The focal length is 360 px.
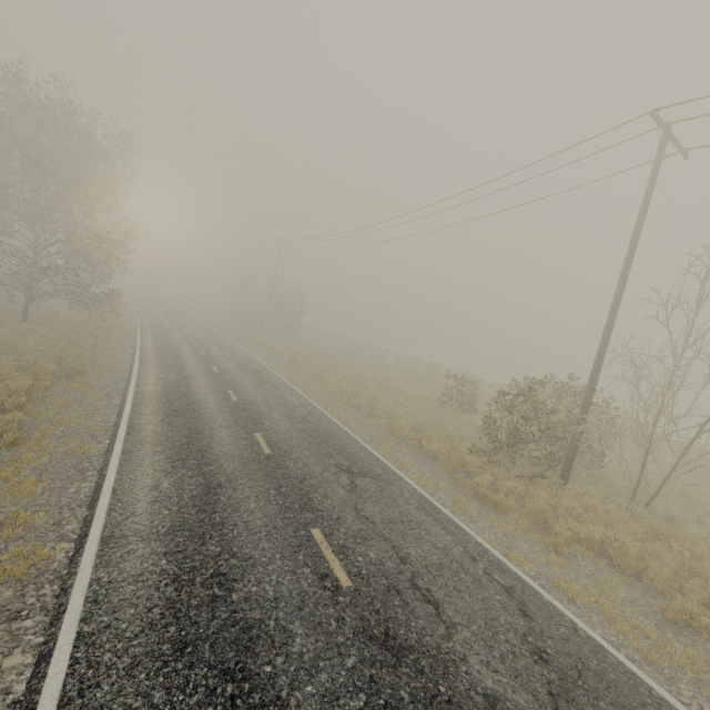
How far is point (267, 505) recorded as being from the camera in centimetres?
750

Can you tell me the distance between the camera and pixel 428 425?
1594cm

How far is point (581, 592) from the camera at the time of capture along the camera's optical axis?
6.79m

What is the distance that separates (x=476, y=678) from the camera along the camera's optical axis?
4.56 metres

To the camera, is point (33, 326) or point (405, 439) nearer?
point (405, 439)

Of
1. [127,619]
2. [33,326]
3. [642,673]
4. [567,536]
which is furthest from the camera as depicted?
[33,326]

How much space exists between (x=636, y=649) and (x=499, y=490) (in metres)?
5.09

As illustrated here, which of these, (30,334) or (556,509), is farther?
(30,334)

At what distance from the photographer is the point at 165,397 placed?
1328 cm

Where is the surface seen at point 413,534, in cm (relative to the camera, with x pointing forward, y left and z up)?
(750, -123, -378)

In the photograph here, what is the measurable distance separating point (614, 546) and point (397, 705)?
22.6ft

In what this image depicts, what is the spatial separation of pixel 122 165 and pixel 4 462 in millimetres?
22616

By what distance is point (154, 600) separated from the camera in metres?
4.89

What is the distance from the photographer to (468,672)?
4613mm

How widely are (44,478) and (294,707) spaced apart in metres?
6.84

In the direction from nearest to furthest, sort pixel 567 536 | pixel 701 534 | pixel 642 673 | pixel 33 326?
pixel 642 673, pixel 567 536, pixel 701 534, pixel 33 326

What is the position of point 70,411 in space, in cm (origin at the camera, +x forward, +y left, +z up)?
(1109, 889, -175)

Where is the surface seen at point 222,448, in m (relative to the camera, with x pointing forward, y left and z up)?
(9.79, 3.66, -2.58)

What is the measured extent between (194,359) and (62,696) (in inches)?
719

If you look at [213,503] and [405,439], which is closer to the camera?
[213,503]

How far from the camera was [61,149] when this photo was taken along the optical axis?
61.3 ft
